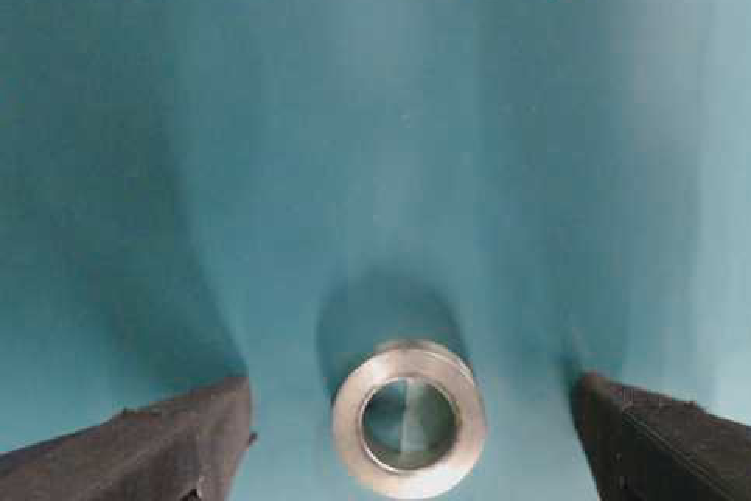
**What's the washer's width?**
2 cm

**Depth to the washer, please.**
15 cm

